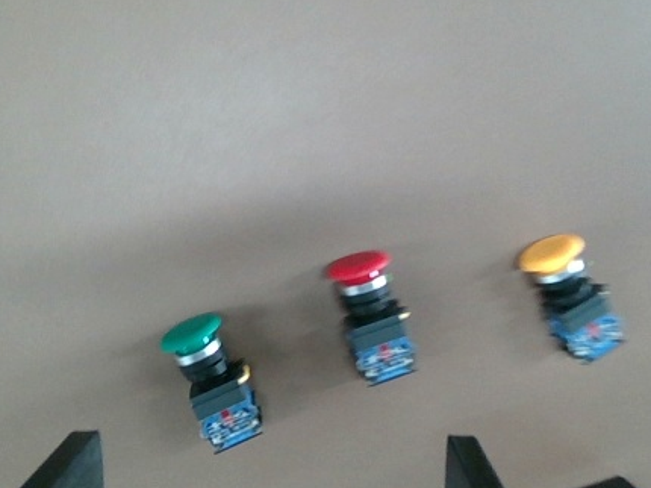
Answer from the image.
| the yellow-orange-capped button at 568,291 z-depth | 38.2 centimeters |
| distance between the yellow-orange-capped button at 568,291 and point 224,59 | 26.3 centimeters |
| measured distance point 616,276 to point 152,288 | 31.6 centimeters |
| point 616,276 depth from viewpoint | 41.0 centimeters |
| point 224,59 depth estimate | 35.5 centimeters |
